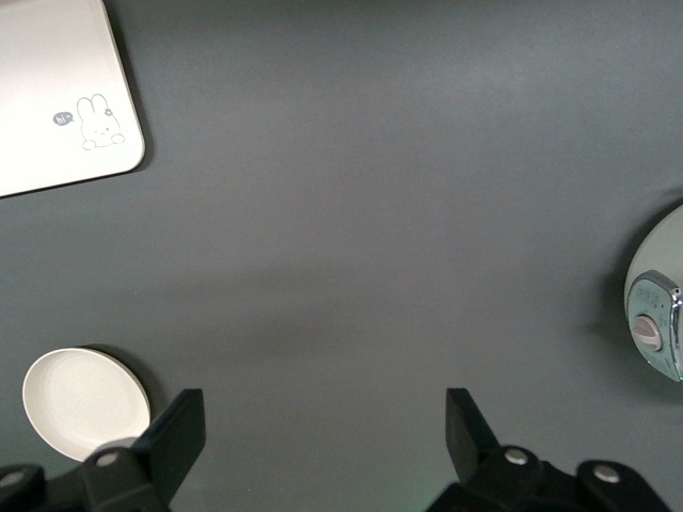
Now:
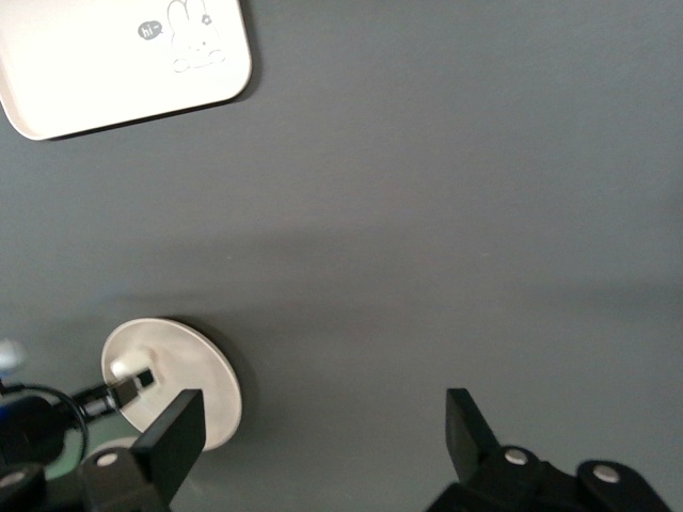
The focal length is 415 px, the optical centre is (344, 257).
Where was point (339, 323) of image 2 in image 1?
[228, 340]
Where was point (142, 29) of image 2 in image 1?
[56, 118]
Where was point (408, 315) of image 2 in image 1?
[279, 330]
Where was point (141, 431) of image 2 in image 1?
[62, 452]
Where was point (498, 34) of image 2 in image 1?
[319, 126]
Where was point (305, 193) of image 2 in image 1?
[193, 239]
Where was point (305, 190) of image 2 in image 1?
[192, 237]
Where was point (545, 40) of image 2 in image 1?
[350, 130]
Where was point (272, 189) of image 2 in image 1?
[167, 237]
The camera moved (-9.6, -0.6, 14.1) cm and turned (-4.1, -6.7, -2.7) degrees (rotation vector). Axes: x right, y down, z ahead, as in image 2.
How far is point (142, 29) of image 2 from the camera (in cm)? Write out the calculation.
Match in image 1: (56, 118)
Lens distortion: small
Without the rotation = (56, 118) rotated by (4.1, 6.7, 2.7) degrees = (123, 83)
Parallax in y = 83 - 29 = 54 px
Pixels from centre = 83 - 257 = -174 px
Depth = (focal length * move down - pixels from centre * move ahead) / parallax = (415 * (-0.6) - (-174) * 14.1) / 54 = (-249 - (-2453.4)) / 54 = 2204.4 / 54 = 40.8 cm
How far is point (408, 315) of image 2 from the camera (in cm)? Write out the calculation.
Match in image 1: (279, 330)
Lens distortion: small
Without the rotation = (279, 330) rotated by (4.1, 6.7, 2.7) degrees = (326, 297)
Parallax in x = 326 - 408 = -82 px
Pixels from centre = 326 - 344 = -18 px
Depth = (focal length * move right - pixels from centre * move ahead) / parallax = (415 * (-9.6) - (-18) * 14.1) / (-82) = (-3984 - (-253.8)) / (-82) = -3730.2 / (-82) = 45.5 cm
